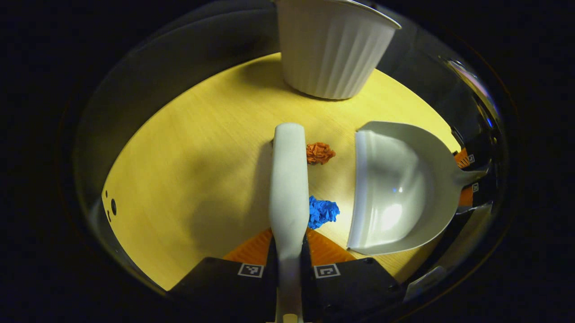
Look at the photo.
The surface at (255, 199) — depth? (in centimeters)
From the lens, the surface at (255, 199) is about 16.9 cm away.
Looking at this photo, what's the depth of the surface at (298, 239)? (in centimeters)
The camera sees the surface at (298, 239) at a depth of 9.7 cm.
If you measured straight from the surface at (334, 191) to the surface at (394, 168) with a ruler, what would you get? (in centimeters)
The real-world distance between the surface at (334, 191) and the surface at (394, 168) is approximately 11.2 cm.
Depth to the surface at (334, 191), please. (in centimeters)
Measured from the camera, the surface at (334, 191) is 17.5 cm away.
